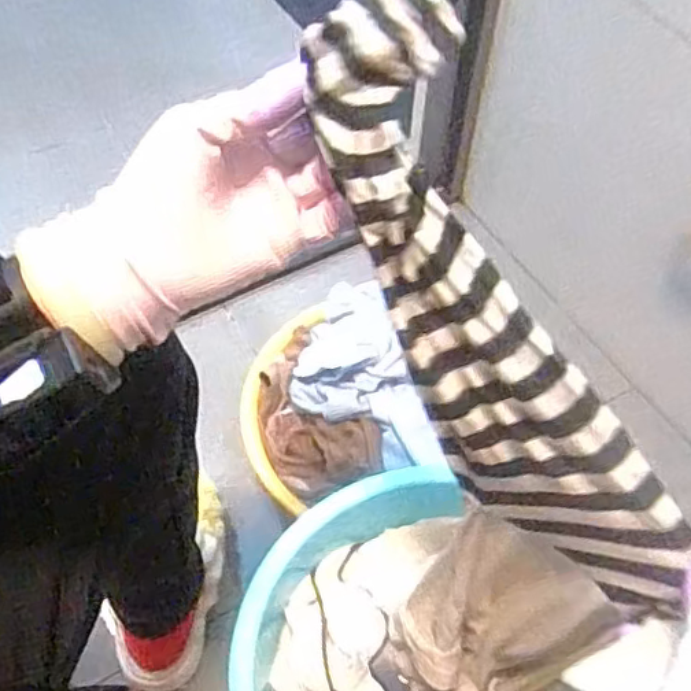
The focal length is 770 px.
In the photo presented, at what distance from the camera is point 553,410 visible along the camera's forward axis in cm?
33.8

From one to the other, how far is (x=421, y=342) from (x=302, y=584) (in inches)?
12.69

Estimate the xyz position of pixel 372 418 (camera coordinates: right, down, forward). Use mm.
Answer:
(27, 77, 787)

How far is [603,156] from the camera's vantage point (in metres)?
0.943

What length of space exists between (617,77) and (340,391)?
48.6 centimetres

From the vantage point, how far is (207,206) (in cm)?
36.3

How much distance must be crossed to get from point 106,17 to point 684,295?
1.216m

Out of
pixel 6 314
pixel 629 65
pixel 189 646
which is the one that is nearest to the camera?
pixel 6 314

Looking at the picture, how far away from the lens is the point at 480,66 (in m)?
1.081

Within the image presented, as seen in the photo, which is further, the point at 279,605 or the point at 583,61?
the point at 583,61

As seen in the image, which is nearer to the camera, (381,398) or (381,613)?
(381,613)

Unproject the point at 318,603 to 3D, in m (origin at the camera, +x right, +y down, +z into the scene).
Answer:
(-0.021, 0.205, 0.594)

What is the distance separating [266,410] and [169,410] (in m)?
0.364

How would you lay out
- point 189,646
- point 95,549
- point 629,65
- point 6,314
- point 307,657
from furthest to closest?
point 629,65 > point 189,646 > point 307,657 > point 95,549 > point 6,314

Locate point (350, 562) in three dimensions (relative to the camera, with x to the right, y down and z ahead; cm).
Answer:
(0.4, 18.0, 62.2)

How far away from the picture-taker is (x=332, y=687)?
1.836 feet

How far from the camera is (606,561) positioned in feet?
1.214

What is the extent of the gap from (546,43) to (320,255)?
0.392m

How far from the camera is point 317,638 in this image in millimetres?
580

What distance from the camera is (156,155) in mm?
354

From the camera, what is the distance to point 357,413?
790mm

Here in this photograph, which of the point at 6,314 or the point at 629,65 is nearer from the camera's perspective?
the point at 6,314

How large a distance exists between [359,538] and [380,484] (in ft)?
0.194
